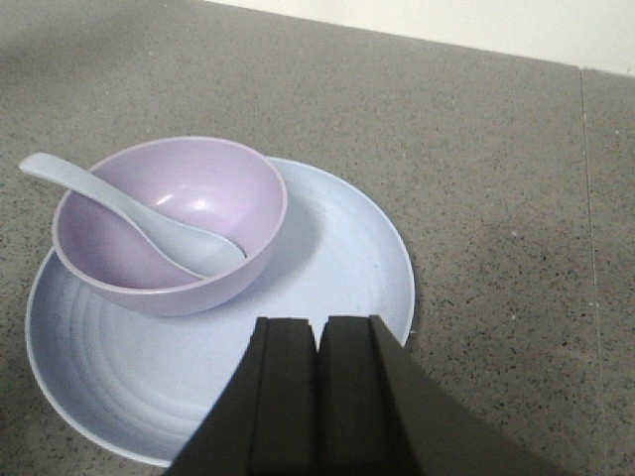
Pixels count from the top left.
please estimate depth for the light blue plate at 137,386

~26.9 cm

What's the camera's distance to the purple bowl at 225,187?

~34.6 cm

